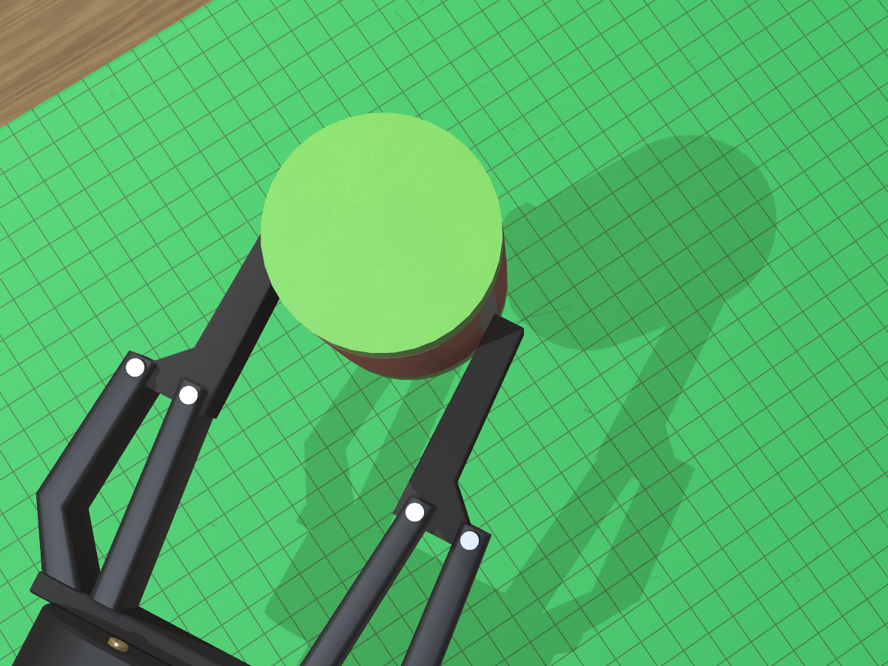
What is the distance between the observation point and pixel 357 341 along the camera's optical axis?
403 millimetres

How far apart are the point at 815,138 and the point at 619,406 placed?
0.13m

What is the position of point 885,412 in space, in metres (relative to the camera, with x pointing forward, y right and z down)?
(0.687, 0.162, 0.029)

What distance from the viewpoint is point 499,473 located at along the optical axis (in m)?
0.68

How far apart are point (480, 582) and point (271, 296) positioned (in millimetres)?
227

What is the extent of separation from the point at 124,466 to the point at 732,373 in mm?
224

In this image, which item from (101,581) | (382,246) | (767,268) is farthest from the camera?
(767,268)

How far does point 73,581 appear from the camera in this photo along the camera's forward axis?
1.504ft

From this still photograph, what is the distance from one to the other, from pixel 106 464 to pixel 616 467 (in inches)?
9.99

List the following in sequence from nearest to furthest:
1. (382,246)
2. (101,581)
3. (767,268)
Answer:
(382,246) < (101,581) < (767,268)

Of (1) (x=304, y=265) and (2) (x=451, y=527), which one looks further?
(2) (x=451, y=527)

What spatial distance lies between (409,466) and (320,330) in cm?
27.8

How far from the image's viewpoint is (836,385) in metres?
0.69

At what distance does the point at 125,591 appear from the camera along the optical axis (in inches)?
18.02

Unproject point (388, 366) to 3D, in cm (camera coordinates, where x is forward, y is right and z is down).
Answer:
(44.4, -1.3, 0.8)

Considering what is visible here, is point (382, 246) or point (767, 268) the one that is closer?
point (382, 246)

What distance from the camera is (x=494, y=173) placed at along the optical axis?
0.70 meters

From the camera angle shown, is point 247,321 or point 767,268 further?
point 767,268

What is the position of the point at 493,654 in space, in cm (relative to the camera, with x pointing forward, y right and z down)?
(66.3, 1.8, 11.4)

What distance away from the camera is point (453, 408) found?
1.508 ft

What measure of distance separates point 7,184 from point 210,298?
8.8 centimetres

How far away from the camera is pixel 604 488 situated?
67.7 centimetres

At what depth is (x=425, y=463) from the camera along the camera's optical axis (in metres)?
0.46
